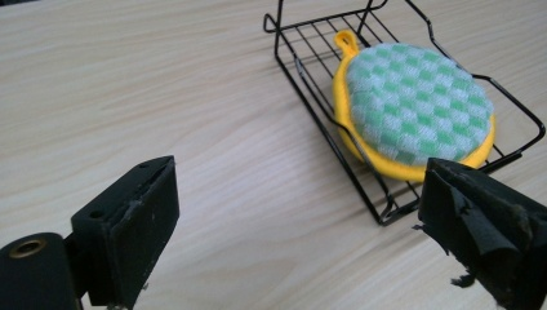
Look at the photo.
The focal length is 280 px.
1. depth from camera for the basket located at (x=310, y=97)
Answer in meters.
0.269 meters.
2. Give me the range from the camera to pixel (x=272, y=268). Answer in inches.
7.6 inches.
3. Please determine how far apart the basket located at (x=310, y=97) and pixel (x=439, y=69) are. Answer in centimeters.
10.8 centimeters.
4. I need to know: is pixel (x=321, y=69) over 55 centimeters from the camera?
No.
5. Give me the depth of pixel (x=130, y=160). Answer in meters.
0.224 meters.
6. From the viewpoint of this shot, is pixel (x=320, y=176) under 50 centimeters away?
Yes.
